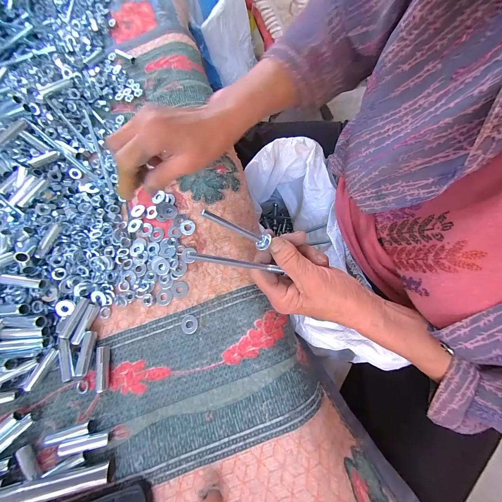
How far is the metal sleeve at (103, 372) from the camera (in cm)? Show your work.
Endpoints: (103, 346), (102, 392)
Real size ≈ 4.8 cm
Apparent size = √((103 − 102)² + (392 − 346)²) = 46 px
Focal length ≈ 240 px
Depth = focal length × real size ÷ apparent size = 240 × 4.8 ÷ 46 = 25.0 cm
